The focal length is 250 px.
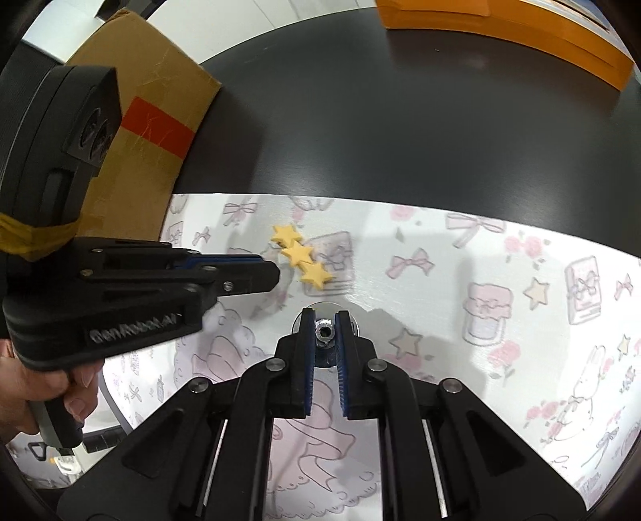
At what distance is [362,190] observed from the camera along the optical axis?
0.168 meters

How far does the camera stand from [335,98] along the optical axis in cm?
19.7

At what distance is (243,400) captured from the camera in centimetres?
6.1

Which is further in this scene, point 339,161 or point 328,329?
point 339,161

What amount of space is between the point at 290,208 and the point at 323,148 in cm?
5.6

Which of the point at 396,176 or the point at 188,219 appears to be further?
the point at 188,219

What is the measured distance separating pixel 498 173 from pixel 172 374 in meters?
0.354

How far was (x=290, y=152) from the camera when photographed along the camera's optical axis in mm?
202

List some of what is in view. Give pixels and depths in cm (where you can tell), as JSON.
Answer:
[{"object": "mat", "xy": [521, 280], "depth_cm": 11.4}, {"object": "orange box", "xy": [500, 24]}, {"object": "cardboard box", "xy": [152, 104], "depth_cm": 20.6}]

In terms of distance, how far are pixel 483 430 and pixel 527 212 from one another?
0.137 metres

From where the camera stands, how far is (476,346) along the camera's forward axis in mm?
119

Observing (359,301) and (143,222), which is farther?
(143,222)

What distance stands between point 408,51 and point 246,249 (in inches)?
9.96

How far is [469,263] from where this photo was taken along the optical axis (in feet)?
0.427

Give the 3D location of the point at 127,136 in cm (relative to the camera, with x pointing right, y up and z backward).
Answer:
(-21.8, 13.3, -19.1)

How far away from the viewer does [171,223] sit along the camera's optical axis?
260 millimetres

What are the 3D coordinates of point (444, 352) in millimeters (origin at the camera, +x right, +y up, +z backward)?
(74, -58, -126)

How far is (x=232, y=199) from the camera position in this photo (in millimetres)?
219
